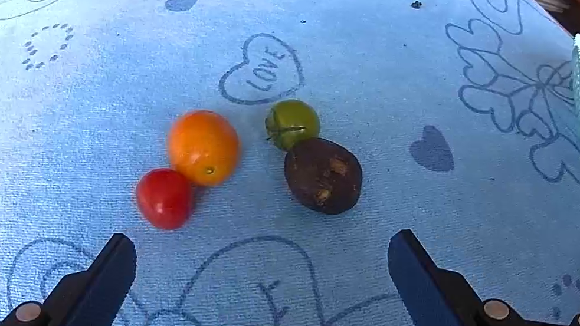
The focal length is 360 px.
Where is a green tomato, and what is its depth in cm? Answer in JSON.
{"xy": [293, 122], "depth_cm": 19.0}
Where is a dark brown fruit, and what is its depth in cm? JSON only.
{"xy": [323, 172], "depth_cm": 16.5}
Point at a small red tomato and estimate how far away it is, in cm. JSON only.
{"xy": [162, 194], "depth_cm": 15.7}
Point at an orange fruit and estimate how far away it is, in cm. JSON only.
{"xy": [201, 140], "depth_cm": 17.1}
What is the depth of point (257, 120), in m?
0.219
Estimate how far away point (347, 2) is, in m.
0.327
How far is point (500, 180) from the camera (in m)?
0.193
